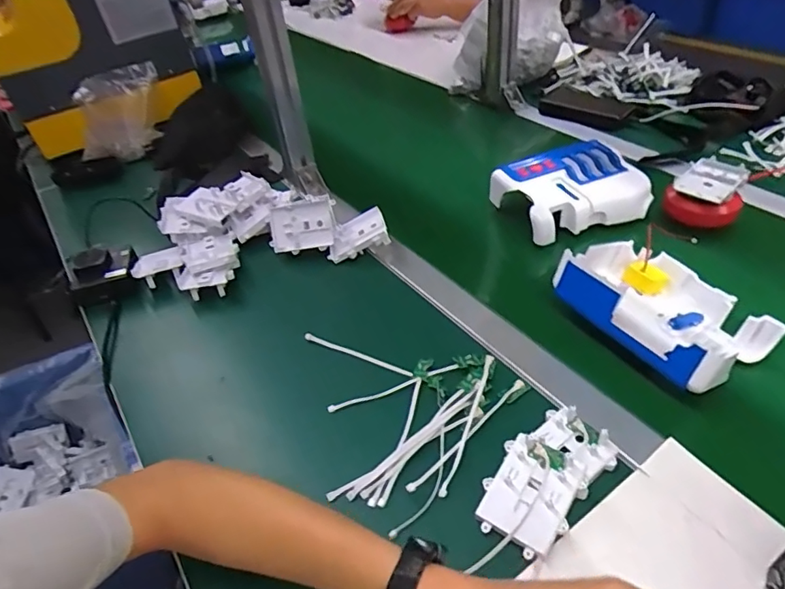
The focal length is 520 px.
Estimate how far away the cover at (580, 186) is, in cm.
71.5
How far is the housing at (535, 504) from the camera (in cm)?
42.6
